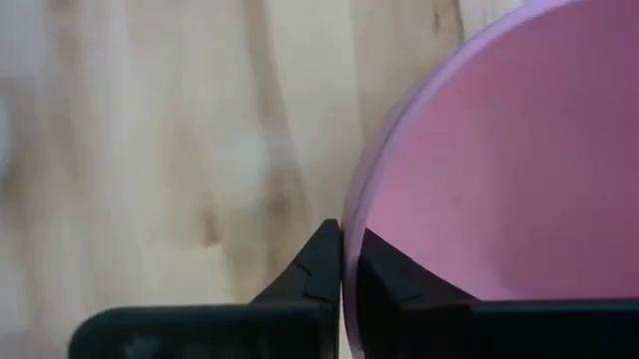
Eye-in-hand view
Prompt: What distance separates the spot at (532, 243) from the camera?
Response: 0.126m.

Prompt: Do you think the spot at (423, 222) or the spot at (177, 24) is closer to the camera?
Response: It's the spot at (423, 222).

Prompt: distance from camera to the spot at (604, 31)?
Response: It's 0.100m away.

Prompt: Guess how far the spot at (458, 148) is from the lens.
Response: 0.114m from the camera.

